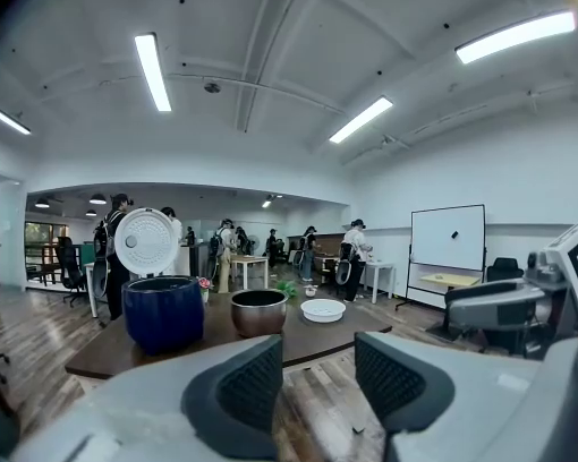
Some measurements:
Question: Estimate the distance between the camera and the point at (425, 318). In meters, please. Use a full sentence.
Answer: The distance from the camera to the point at (425, 318) is 1.86 metres.

Question: How much is the distance from the point at (201, 163) to the point at (425, 318), in meters? Use a full sentence.
Answer: The point at (201, 163) and the point at (425, 318) sit about 4.68 metres from each other.

Question: How far is the point at (201, 163) from me, looking through this camera, in meters? Use a full sentence.
Answer: From the viewpoint of this photo, the point at (201, 163) is 3.10 metres away.

Question: How far does the camera sit from the point at (345, 352), in meters? Use a full sentence.
Answer: Looking through the camera, the point at (345, 352) is about 0.50 metres away.

Question: farther from camera: the point at (459, 237) than the point at (299, 407)? (yes/no)
Answer: yes

